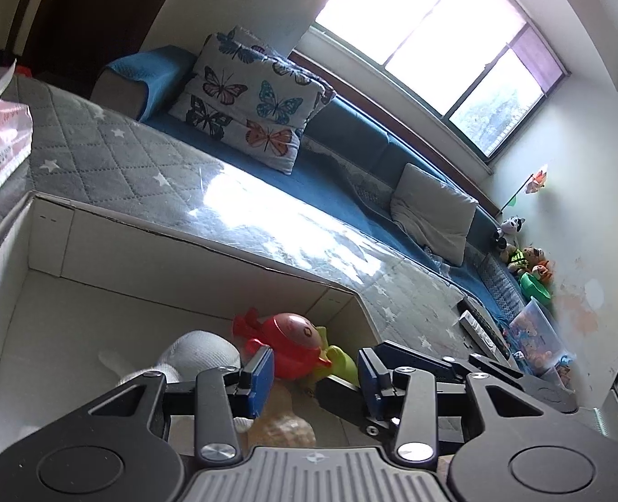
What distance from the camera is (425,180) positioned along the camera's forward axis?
1892mm

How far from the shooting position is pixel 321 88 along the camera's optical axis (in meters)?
1.454

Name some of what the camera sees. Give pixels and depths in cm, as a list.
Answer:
- white cardboard box (142,246): 20.9 cm

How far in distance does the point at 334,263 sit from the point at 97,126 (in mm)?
381

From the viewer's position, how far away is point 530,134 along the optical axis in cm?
247.6

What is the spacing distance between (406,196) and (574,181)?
1.432 metres

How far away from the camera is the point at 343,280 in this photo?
1.451ft

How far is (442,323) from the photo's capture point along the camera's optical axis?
0.531m

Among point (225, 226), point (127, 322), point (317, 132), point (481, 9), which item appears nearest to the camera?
point (127, 322)

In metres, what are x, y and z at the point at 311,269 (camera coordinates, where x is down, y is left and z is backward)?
(0.022, -0.003, -0.418)

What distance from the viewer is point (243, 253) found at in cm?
24.7

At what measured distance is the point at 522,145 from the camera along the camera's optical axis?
8.270 ft

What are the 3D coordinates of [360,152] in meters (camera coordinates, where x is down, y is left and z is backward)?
(-0.560, -0.288, -1.844)

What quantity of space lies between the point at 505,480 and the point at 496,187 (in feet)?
10.302

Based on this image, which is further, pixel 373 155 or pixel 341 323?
pixel 373 155

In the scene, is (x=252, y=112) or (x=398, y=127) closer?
(x=252, y=112)

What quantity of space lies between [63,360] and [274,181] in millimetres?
1230

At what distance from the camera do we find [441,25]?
83.39 inches
